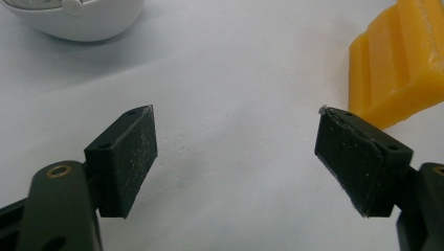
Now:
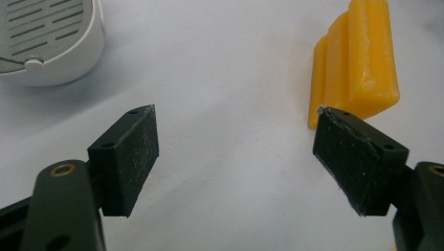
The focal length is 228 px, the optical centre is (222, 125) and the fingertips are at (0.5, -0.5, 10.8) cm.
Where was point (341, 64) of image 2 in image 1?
[393, 52]
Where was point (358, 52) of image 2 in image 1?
[419, 36]
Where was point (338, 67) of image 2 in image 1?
[389, 55]
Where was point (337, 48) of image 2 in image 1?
[385, 39]
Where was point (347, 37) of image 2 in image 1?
[397, 26]
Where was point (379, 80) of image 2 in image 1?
out of view
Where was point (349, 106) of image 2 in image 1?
[410, 90]
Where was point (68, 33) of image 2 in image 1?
out of view
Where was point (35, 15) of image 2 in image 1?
out of view
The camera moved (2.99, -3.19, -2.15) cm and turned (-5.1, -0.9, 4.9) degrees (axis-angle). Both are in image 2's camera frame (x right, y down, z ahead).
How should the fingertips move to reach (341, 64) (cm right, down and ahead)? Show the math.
Match in image 1: (393, 52)
Lens distortion: small
Without the rotation = (393, 52) rotated by (5.1, 0.9, -4.9) degrees = (397, 12)
Parallax in x = 397 − 341 = 56 px
Pixels from centre = 397 − 222 = 175 px
Depth = (focal length × move right − pixels from centre × move ahead) / parallax = (228 × 2.99 − 175 × (-2.15)) / 56 = (681.72 − (-376.25)) / 56 = 1057.97 / 56 = 18.9 cm
Right of the camera = (x − centre x) × depth / focal length = (341 − 222) × 18.9 / 228 = 9.9 cm
Down from the camera = (y − centre y) × depth / focal length = (64 − 125) × 18.9 / 228 = -5.1 cm
From the fingertips = (right, down, depth) − fingertips = (9.9, -5.1, 18.9) − (0.5, -0.5, 10.8) = (9.4, -4.6, 8.1) cm
Is that point where the fingertips would close? no
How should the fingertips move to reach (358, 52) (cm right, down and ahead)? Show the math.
Match in image 1: (419, 36)
Lens distortion: small
Without the rotation = (419, 36) rotated by (5.1, 0.9, -4.9) degrees = (425, -8)
Parallax in x = 425 − 358 = 67 px
Pixels from centre = 425 − 222 = 203 px
Depth = (focal length × move right − pixels from centre × move ahead) / parallax = (228 × 2.99 − 203 × (-2.15)) / 67 = (681.72 − (-436.45)) / 67 = 1118.17 / 67 = 16.7 cm
Right of the camera = (x − centre x) × depth / focal length = (358 − 222) × 16.7 / 228 = 10.0 cm
Down from the camera = (y − centre y) × depth / focal length = (52 − 125) × 16.7 / 228 = -5.3 cm
From the fingertips = (right, down, depth) − fingertips = (10.0, -5.3, 16.7) − (0.5, -0.5, 10.8) = (9.5, -4.8, 5.9) cm
Is that point where the fingertips would close? no
